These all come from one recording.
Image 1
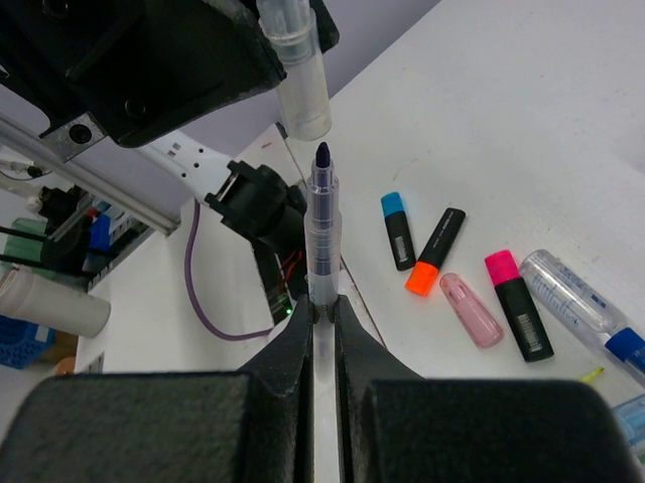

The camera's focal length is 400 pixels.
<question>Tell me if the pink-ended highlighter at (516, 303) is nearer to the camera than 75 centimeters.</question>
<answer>yes</answer>
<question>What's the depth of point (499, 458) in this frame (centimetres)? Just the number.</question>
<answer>3.0</answer>
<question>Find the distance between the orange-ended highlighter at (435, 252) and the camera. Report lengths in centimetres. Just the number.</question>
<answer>42.5</answer>
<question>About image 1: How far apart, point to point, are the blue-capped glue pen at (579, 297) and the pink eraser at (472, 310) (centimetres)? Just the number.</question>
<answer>9.1</answer>
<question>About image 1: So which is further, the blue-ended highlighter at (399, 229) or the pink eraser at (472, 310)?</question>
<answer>blue-ended highlighter</answer>
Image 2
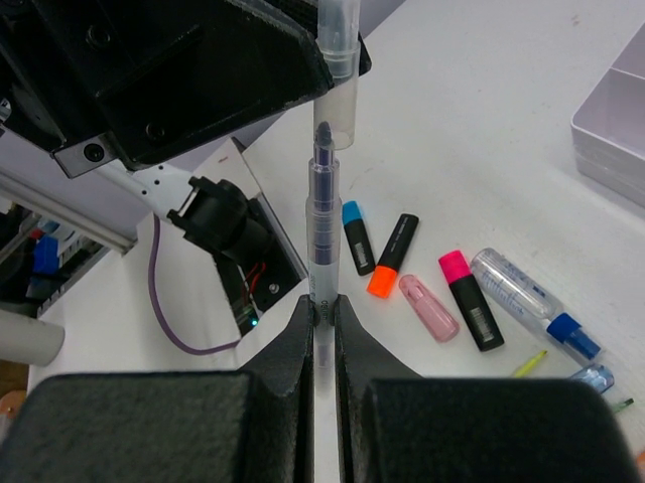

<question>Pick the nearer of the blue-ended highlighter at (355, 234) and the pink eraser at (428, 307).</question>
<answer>pink eraser</answer>
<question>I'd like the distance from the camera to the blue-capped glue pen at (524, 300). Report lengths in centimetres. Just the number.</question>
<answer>34.7</answer>
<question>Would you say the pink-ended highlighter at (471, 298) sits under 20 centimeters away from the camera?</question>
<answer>no</answer>
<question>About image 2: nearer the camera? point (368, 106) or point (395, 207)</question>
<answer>point (395, 207)</answer>
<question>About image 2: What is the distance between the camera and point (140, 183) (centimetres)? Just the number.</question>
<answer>44.2</answer>
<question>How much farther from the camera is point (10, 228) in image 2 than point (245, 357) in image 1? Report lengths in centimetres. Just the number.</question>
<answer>76.2</answer>
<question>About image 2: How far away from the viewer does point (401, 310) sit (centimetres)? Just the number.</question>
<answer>43.3</answer>
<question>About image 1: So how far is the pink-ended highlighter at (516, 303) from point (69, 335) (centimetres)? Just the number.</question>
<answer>257.2</answer>
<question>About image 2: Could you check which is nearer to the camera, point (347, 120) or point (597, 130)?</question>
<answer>point (347, 120)</answer>
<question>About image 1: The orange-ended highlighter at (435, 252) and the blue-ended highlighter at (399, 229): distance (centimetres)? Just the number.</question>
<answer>5.8</answer>
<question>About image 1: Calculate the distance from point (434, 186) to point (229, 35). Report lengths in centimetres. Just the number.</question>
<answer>44.4</answer>
